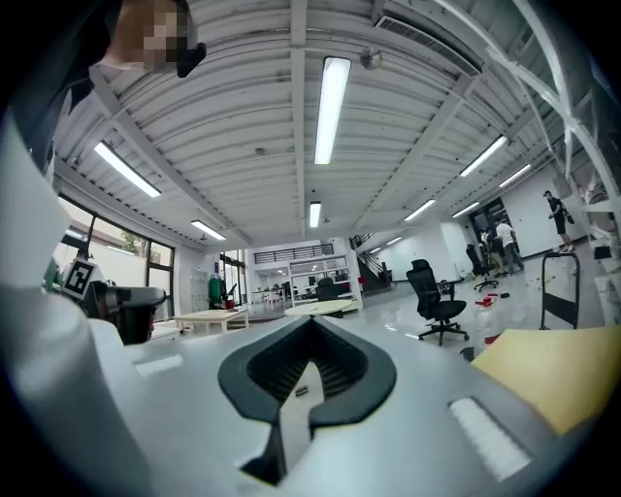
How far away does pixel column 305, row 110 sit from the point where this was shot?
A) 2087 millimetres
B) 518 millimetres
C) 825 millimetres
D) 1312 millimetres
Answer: D)
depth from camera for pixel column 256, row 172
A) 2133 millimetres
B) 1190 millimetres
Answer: A)
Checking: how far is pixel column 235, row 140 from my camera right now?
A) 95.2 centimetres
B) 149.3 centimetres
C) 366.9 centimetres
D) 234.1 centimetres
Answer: B)
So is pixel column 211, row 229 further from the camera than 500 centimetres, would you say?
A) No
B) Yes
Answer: A)
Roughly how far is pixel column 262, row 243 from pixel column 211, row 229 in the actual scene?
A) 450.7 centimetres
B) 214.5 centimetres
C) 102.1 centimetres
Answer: B)
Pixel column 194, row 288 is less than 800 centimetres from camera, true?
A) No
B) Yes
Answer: B)
